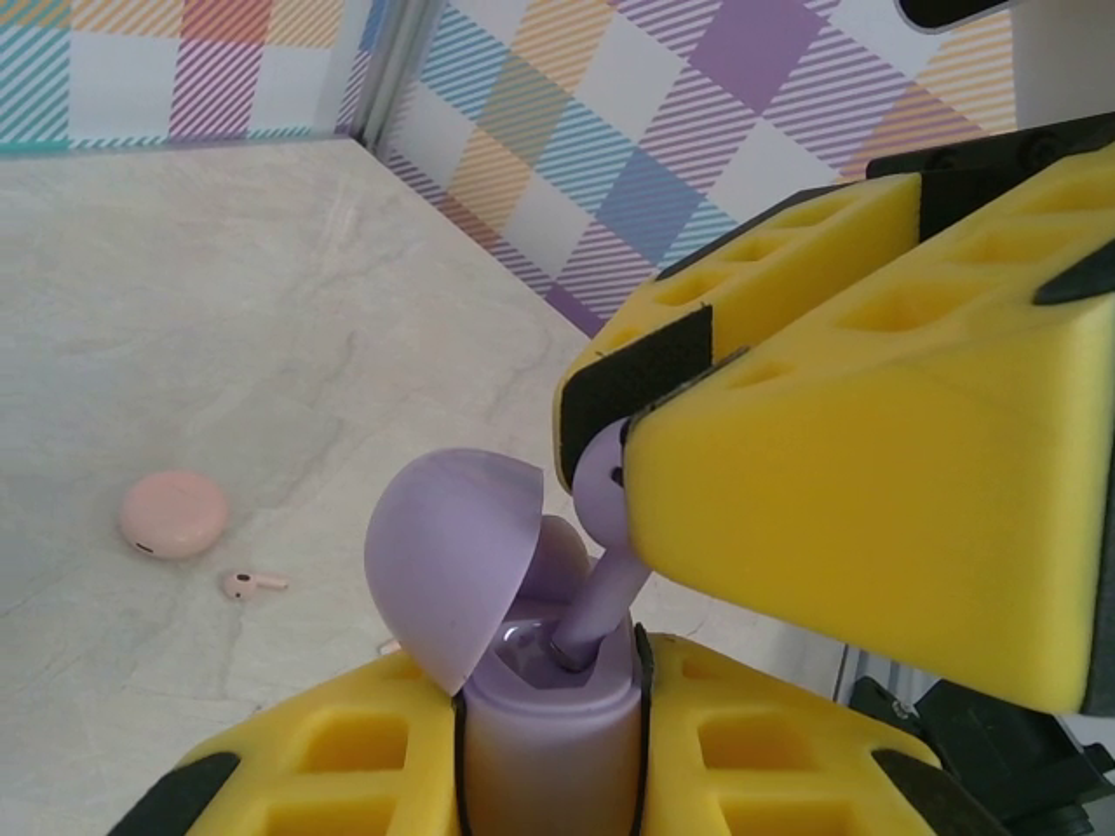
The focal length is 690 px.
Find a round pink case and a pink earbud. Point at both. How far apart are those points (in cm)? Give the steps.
Round pink case: pixel (176, 509), depth ≈ 34.9 cm
Pink earbud: pixel (237, 584), depth ≈ 34.3 cm
Difference across the image ≈ 5.0 cm
Depth difference = 34.9 - 34.3 = 0.6 cm
Distance = sqrt(difference across the image^2 + depth difference^2) = sqrt(5.0^2 + 0.6^2) = 5.0 cm
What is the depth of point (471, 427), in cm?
52.9
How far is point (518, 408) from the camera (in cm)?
57.3
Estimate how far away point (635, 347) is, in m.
0.08
